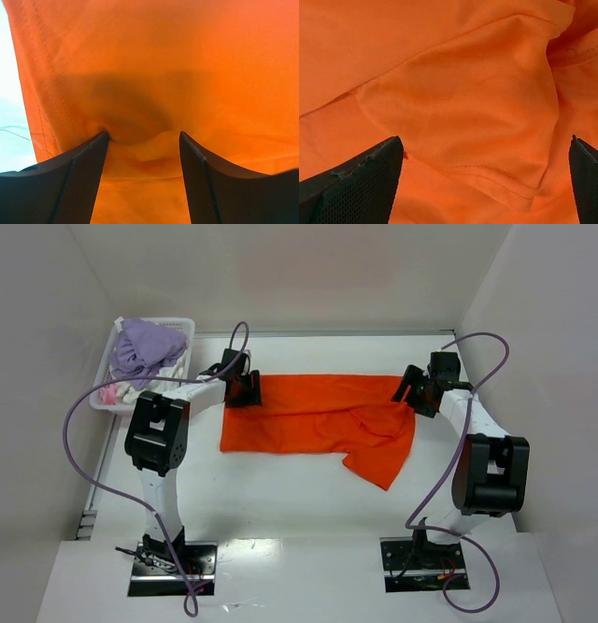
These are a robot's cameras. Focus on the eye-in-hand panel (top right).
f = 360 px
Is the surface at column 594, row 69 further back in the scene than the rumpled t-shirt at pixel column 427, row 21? No
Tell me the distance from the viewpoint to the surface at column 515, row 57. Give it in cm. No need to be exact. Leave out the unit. 21
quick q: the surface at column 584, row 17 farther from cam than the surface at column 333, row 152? No
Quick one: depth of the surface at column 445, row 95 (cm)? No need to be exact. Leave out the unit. 24
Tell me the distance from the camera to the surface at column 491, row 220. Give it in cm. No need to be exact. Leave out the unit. 26
